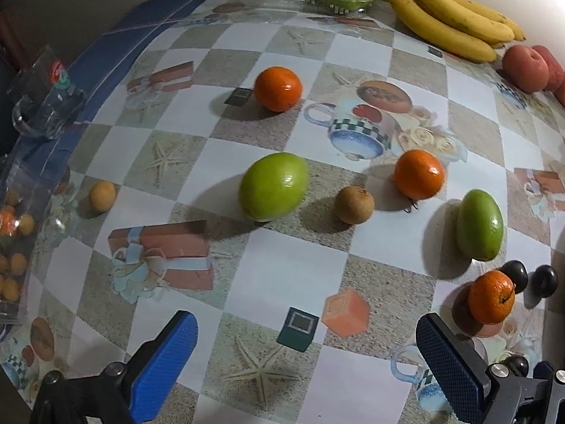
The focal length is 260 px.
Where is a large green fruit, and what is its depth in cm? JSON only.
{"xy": [272, 188], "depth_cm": 14.8}
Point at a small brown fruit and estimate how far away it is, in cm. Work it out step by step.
Position in the image: (353, 205)
Endpoints: (335, 199), (372, 211)
Size in the image = √((372 - 335)² + (211 - 199)²) = 39 px
True size ≈ 2.5 cm
Distance = focal length × true size / size in the image = 260 × 2.5 / 39 = 16.7 cm
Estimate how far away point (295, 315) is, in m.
0.158
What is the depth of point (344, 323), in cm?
15.6
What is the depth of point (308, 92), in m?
0.211
